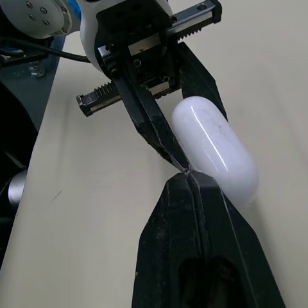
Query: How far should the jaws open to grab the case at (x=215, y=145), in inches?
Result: My estimate is 1 in.
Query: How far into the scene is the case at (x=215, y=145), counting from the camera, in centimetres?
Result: It's roughly 10 cm from the lens.
